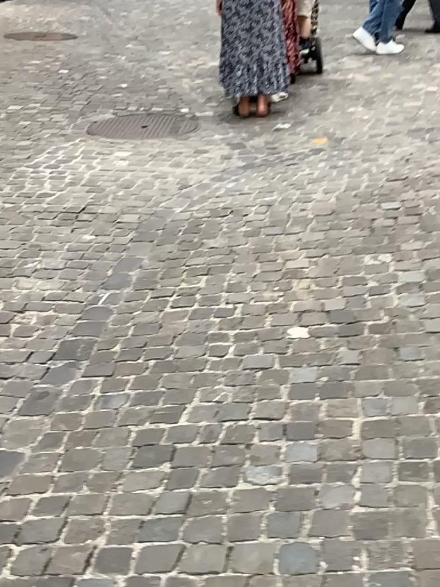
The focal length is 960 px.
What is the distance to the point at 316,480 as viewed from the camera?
7.82 feet

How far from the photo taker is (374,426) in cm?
257

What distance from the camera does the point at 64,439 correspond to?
272cm

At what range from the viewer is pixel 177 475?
248 centimetres

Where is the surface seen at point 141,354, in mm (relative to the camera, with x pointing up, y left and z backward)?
(-198, 255, -3175)

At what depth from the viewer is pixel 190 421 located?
2728 mm

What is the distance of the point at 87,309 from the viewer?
3.55 meters

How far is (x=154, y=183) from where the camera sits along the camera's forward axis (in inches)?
193

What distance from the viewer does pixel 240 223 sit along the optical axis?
13.9 ft

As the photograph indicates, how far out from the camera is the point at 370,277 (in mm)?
3504
